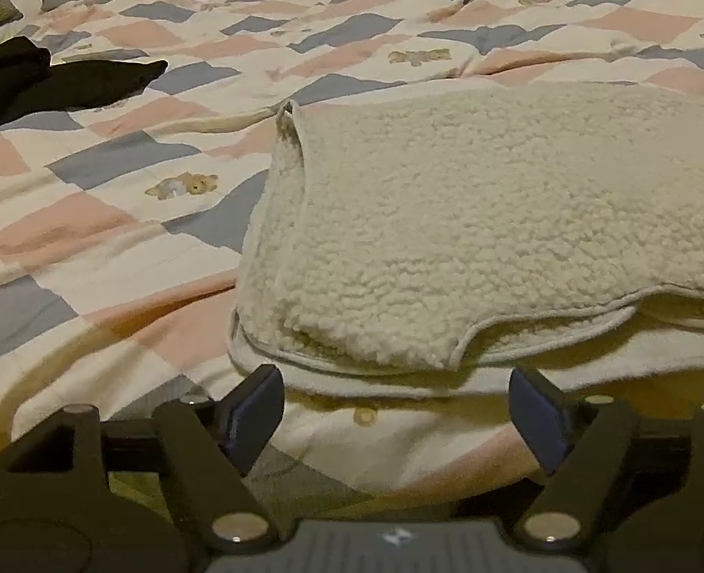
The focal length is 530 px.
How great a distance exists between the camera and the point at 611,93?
388mm

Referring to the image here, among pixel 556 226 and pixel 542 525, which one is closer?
pixel 542 525

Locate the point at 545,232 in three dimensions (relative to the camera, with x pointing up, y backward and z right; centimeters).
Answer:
(3.1, -29.8, 11.4)

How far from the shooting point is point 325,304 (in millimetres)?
298

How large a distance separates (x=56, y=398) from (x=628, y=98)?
497 millimetres

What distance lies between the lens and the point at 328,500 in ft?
0.951

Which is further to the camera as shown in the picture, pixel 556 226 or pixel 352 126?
pixel 352 126

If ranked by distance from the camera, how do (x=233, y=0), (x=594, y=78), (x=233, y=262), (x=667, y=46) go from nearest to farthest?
(x=233, y=262)
(x=594, y=78)
(x=667, y=46)
(x=233, y=0)

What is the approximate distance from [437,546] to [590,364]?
23.7 centimetres

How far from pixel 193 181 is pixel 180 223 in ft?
0.223

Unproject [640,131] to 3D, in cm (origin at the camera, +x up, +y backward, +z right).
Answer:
(11.8, -35.6, 22.2)

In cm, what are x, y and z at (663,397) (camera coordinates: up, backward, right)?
(-6.7, -26.2, 17.5)

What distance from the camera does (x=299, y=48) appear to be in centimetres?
80.0

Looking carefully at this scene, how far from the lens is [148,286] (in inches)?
15.14

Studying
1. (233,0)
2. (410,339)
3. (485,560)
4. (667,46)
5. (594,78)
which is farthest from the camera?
(233,0)

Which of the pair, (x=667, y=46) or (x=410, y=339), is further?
(x=667, y=46)

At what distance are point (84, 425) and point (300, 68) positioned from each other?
0.711 meters

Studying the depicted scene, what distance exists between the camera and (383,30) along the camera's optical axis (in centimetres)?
75.8

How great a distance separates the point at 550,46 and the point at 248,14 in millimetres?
665

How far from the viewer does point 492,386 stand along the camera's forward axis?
264 millimetres

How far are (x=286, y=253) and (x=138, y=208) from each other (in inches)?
9.19

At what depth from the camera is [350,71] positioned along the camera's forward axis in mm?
656

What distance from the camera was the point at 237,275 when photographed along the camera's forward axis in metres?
0.347
